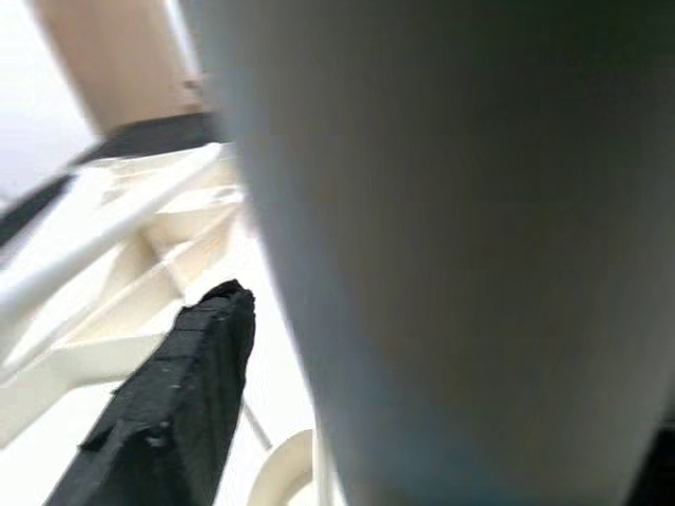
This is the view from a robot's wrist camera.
Which is the more distant of point <262, 161> and point <229, 434>?
Answer:
point <229, 434>
Which is the more distant of point <233, 396> and the leg at <454, 241>?
Answer:
point <233, 396>
Tell me the distance between the camera and point <528, 263>. (Unit: cm) Just the number.
Answer:
4.9
If I'm looking through this camera, how far away is point <554, 167> (cm)? Just the number.
Answer:
4.4
How far away from the viewer does point <509, 131> sit (cm)? Just the number.
Answer:
4.4
how far apart the leg at <454, 241> and point <648, 277>
(Unit: cm) Just the number.
Answer:
2.4
